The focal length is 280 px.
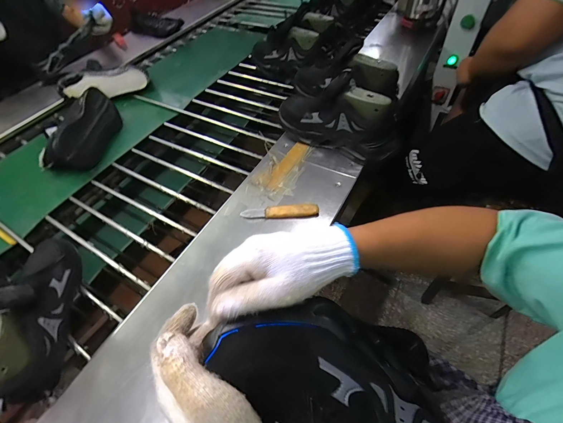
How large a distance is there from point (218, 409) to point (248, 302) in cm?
8.3

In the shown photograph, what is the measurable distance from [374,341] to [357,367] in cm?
6.5

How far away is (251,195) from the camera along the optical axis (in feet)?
2.110

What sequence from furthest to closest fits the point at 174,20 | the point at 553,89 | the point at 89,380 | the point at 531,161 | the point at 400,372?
the point at 174,20 → the point at 531,161 → the point at 553,89 → the point at 89,380 → the point at 400,372

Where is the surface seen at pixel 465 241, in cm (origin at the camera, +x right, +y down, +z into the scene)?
(20.9, 3.4, 31.8)

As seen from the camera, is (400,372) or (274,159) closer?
(400,372)

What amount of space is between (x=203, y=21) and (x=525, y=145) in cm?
140.1

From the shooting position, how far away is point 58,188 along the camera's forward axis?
0.755 meters

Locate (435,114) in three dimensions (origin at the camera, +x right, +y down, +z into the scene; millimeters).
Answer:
(668, -420, 1214)

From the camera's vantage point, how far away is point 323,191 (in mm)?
628

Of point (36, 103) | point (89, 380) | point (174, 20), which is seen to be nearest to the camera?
point (89, 380)

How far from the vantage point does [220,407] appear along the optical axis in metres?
0.223

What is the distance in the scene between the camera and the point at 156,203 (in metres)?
1.122

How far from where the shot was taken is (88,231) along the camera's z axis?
105.2cm

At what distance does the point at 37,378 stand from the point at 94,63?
41.03 inches

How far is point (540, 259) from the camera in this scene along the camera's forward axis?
0.269 meters

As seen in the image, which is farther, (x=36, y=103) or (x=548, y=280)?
(x=36, y=103)

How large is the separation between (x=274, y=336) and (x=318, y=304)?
6.2 centimetres

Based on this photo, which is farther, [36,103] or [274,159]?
[36,103]

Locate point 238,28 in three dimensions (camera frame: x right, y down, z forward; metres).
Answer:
(-0.209, -0.883, 1.349)

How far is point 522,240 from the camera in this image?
11.19 inches

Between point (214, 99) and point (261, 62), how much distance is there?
0.222 metres

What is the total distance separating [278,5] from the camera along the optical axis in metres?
1.390
